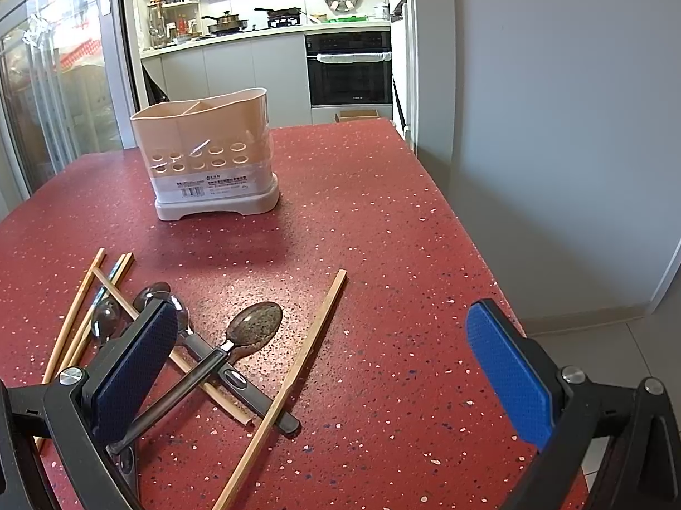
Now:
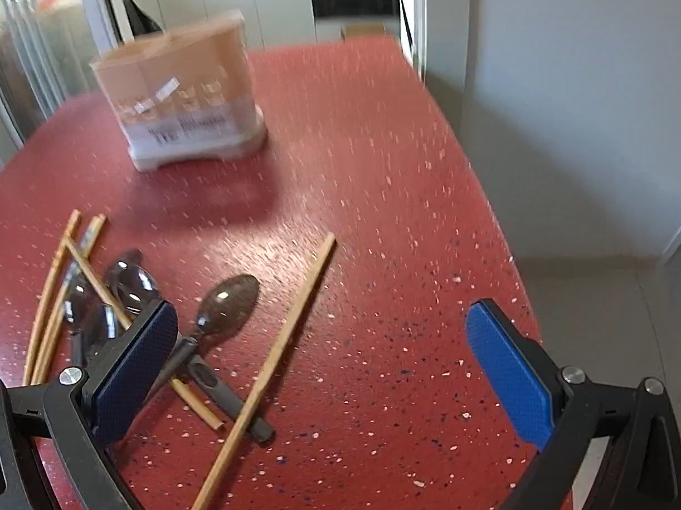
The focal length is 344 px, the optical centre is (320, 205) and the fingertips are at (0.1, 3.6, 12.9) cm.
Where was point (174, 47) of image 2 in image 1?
[206, 108]
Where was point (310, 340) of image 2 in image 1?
[329, 350]
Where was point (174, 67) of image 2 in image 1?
[207, 127]
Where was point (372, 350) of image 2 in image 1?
[383, 356]
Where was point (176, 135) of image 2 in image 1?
[202, 189]
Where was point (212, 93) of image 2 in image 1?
[238, 154]
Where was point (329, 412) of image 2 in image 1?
[349, 406]
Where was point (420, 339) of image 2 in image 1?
[423, 347]
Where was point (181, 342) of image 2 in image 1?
[213, 351]
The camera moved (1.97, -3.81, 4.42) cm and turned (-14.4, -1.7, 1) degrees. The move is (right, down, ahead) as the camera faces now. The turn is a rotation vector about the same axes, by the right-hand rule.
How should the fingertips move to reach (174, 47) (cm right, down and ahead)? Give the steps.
In image 1: (206, 108)
Lens distortion: too large to triangulate
Estimated depth ~ 25.0 cm
Right of the camera ~ -12.4 cm
Down from the camera ~ -13.5 cm
Offset = (right, down, depth) - fingertips = (-12.4, -13.5, 25.0) - (0.1, 3.6, 12.9) = (-12.5, -17.1, 12.1) cm
Would closing now pinch that exact spot? no
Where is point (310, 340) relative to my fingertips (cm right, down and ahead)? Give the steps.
In image 1: (329, 350)
Lens distortion: small
Without the rotation = (329, 350) rotated by (14.4, 1.7, -1) degrees = (340, 256)
Parallax in y = 256 - 340 = -84 px
Pixels from centre = 256 - 205 = 51 px
Depth = (focal length * move down - pixels from centre * move ahead) / parallax = (344 * (-3.81) - 51 * 4.42) / (-84) = (-1310.64 - 225.42) / (-84) = -1536.06 / (-84) = 18.3 cm
Right of the camera ~ -0.6 cm
Down from the camera ~ 7.6 cm
Offset = (right, down, depth) - fingertips = (-0.6, 7.6, 18.3) - (0.1, 3.6, 12.9) = (-0.7, 4.0, 5.4) cm
Would closing now pinch that exact spot? no
